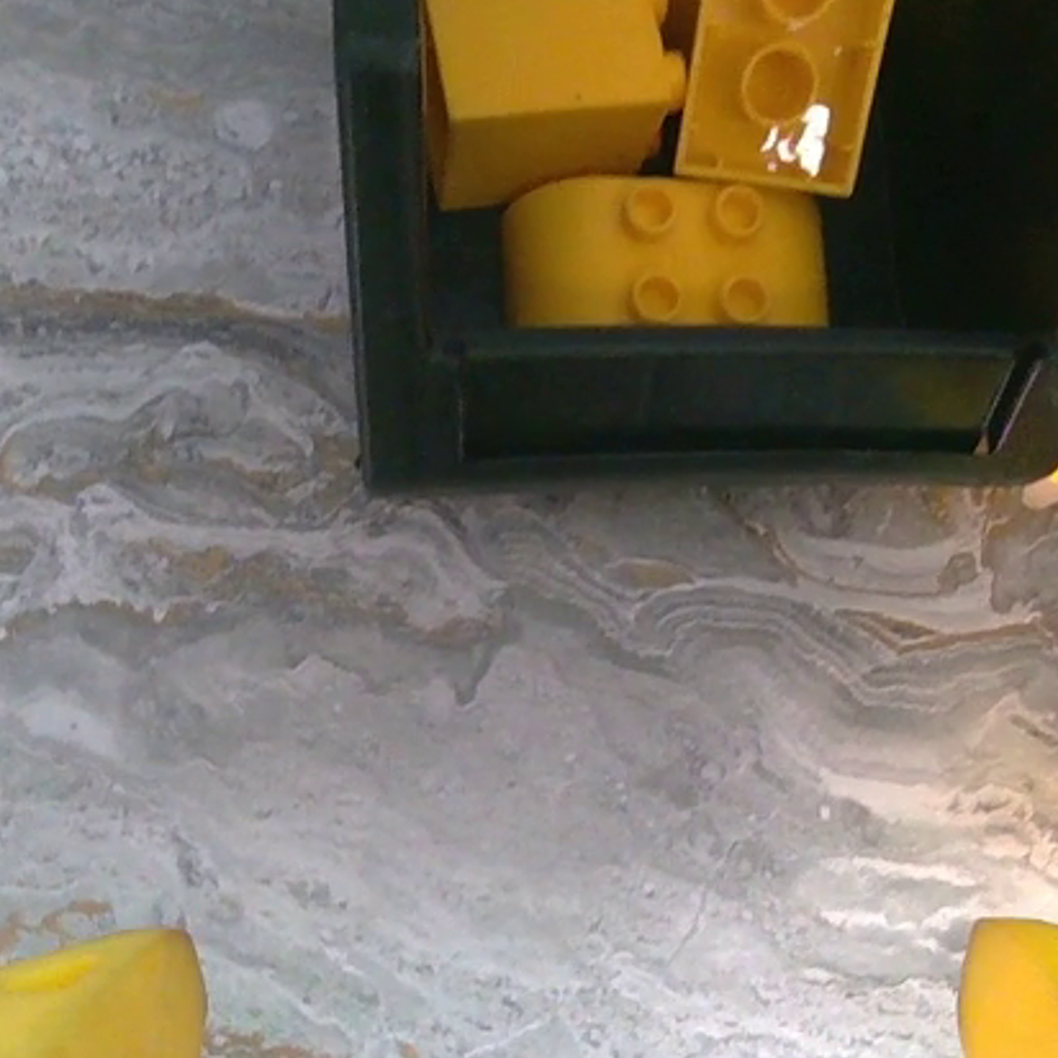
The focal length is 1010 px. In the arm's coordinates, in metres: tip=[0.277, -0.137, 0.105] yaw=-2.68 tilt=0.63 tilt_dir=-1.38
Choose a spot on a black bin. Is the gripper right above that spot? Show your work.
Black bin: at (730, 409)
Spot straight below the gripper: (479, 874)
Offset right in the image ≈ 0.034 m
Offset up in the image ≈ 0.075 m
Image right, in the arm's axes = (cos(yaw), sin(yaw)) = (cos(-2.68), sin(-2.68)) = (-0.895, -0.445)
Image up, in the arm's axes = (-sin(yaw), cos(yaw)) = (0.445, -0.895)
Move = offset right × image right + offset up × image up = 0.034 × (-0.895, -0.445) + 0.075 × (0.445, -0.895) = (0.003, -0.082) m
New position = tip + move = (0.277, -0.137) + (0.003, -0.082) = (0.280, -0.219) m
Length of the move = √(0.003² + (-0.082)²) = 0.082 m
Lined up (within 0.02 m)? 0.082 ≥ 0.02, so no
